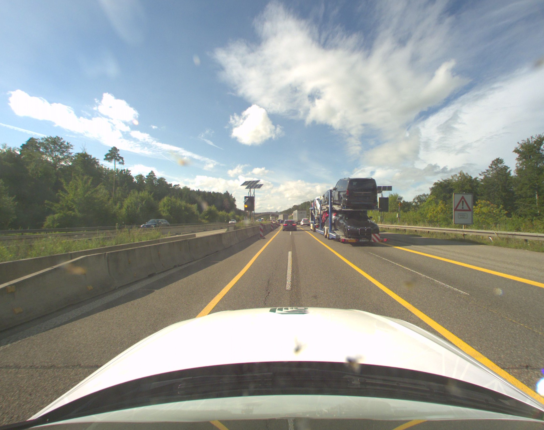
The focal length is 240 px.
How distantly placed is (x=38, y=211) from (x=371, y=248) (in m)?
50.0

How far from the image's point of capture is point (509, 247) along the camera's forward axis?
35.4 ft

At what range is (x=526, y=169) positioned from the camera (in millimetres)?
56005

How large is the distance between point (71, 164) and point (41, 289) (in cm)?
8988

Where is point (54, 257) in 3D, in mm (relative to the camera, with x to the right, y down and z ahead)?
(-4593, 887, 5302)

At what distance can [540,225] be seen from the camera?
1907 cm

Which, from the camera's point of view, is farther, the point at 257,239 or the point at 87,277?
the point at 257,239

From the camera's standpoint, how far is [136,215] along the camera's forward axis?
41.3 meters

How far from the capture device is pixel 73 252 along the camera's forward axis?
18.8 feet

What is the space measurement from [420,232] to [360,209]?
1008 cm

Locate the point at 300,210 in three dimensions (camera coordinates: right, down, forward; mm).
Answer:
(7855, -1158, 63585)

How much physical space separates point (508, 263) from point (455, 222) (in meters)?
8.86

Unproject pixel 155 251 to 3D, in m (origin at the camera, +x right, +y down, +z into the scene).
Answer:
(-3.41, 1.07, 7.18)

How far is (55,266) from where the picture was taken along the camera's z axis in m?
4.57

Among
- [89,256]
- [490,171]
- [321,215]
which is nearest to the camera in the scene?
[89,256]

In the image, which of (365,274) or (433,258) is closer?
(365,274)

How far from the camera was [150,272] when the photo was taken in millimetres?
6692

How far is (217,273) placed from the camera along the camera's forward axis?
6749 mm

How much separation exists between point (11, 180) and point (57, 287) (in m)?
57.8

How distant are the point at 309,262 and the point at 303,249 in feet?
12.4

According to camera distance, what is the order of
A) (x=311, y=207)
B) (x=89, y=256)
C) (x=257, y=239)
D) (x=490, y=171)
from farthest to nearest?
(x=490, y=171) → (x=311, y=207) → (x=257, y=239) → (x=89, y=256)

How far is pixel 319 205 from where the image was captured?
25.2 meters

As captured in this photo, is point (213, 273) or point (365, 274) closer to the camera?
point (365, 274)
